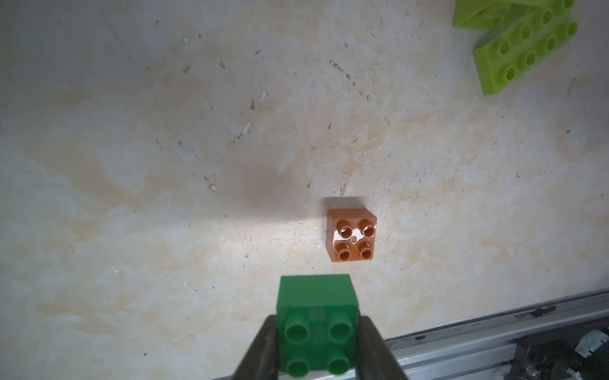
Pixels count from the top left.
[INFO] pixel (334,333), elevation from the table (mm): 85
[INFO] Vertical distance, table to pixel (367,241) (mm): 19
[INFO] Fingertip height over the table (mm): 70
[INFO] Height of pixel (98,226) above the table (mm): 0
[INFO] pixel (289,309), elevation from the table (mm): 80
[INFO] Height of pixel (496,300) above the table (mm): 0
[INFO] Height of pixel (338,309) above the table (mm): 83
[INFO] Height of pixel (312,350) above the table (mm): 85
